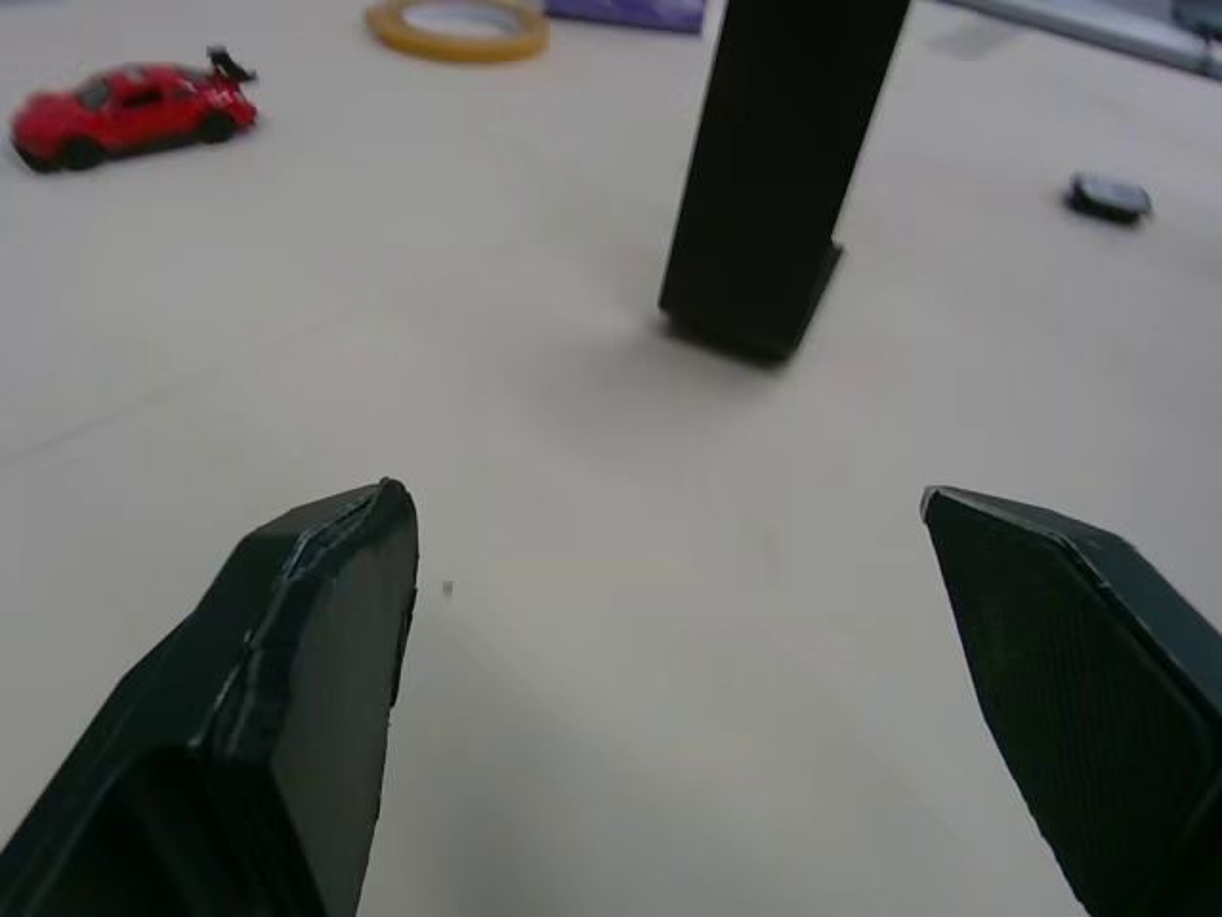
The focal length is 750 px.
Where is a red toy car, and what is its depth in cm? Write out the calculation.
Location: (138, 106)
Edges: (125, 68), (141, 148)
Size in pixels = sqrt((141 - 125)**2 + (148 - 68)**2) = 82 px
Real size ~ 3.8 cm
Depth = focal length * real size / size in pixels = 750 * 3.8 / 82 = 34.8 cm
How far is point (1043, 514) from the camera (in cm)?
8.0
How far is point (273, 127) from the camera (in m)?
0.383
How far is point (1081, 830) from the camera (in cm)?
6.9
